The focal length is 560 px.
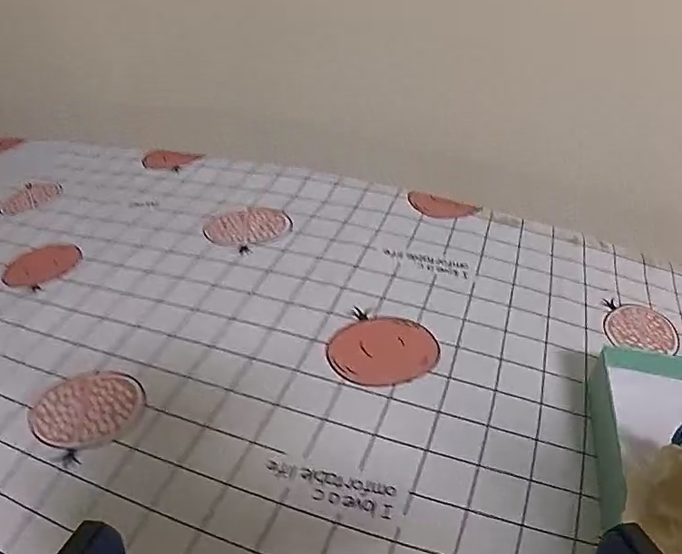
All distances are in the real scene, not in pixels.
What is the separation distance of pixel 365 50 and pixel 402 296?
26.8cm

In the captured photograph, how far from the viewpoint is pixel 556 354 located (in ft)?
1.146

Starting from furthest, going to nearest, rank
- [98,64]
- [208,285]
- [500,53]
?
1. [98,64]
2. [500,53]
3. [208,285]

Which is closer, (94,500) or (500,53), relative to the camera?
(94,500)

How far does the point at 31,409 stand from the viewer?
0.963 ft

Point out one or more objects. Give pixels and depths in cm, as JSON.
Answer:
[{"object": "green tray", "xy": [610, 467], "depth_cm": 25.2}, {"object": "tabletop", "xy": [269, 452], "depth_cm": 27.8}]

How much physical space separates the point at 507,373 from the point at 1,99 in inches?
32.34

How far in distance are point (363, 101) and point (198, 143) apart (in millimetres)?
210

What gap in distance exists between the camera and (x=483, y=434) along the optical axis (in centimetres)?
29.2

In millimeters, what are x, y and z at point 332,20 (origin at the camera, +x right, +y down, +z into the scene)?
(-10, -256, 511)

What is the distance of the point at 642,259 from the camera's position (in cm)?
45.6

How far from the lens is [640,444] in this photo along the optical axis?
11.07 inches

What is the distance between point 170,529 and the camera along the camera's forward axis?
0.778ft

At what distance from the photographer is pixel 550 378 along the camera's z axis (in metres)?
0.330

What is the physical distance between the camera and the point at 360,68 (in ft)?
1.723

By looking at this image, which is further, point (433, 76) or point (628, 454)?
point (433, 76)

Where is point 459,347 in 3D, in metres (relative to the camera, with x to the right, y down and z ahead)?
(0.076, 0.044, 0.350)

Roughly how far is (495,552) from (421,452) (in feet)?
0.223
